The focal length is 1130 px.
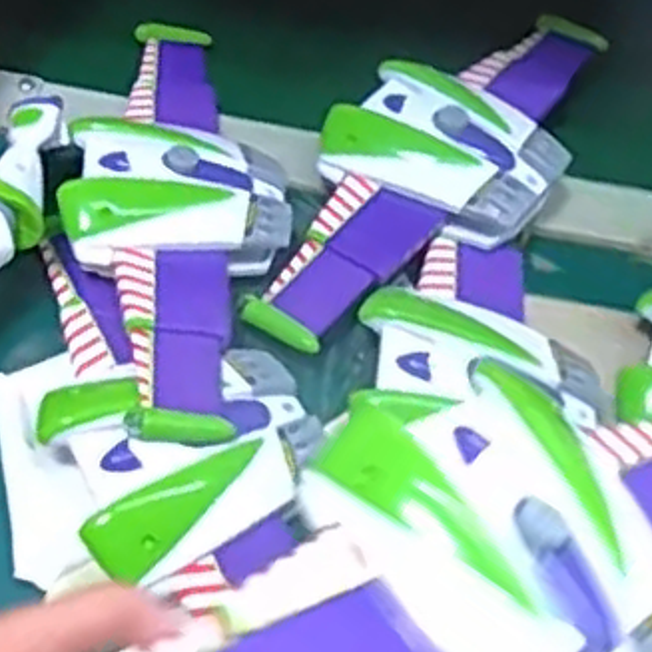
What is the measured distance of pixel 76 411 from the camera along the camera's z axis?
464 mm

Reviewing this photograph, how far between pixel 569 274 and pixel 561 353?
7.9cm

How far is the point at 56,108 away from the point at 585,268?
28.1cm

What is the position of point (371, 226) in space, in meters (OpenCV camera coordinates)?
(0.021, -0.048, 0.549)

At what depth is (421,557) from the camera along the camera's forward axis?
343 mm

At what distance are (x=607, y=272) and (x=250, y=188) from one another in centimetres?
19.3

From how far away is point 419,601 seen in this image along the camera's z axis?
0.338 meters

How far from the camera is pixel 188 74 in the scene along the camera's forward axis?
0.617m

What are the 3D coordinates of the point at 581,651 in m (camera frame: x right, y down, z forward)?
(0.069, 0.089, 0.332)

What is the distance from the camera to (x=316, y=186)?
1.910ft

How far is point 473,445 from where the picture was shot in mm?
357

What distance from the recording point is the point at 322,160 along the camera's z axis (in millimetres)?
576

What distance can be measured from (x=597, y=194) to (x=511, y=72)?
0.265 feet

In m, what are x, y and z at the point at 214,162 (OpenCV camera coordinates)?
(-0.054, -0.079, 0.537)

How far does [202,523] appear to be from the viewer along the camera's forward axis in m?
0.443

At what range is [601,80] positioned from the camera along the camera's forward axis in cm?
108.8
